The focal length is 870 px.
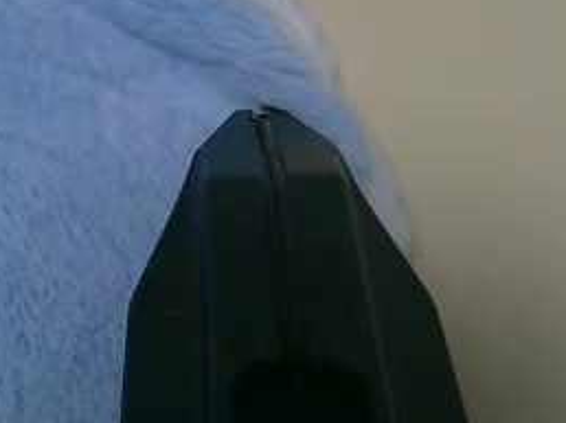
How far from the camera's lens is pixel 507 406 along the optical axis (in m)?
0.152

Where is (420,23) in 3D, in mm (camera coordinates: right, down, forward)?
(25, -35, 159)

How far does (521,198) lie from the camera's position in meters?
0.159

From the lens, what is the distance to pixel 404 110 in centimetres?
15.6

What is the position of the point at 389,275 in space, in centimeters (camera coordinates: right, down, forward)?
(1.1, 0.6, 9.5)

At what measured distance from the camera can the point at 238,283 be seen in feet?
0.295

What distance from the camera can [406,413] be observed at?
0.264 feet

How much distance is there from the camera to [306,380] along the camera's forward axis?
8.4cm

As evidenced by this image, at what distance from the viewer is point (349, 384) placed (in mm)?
83

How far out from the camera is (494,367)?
152 millimetres

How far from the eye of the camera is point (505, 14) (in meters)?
0.164
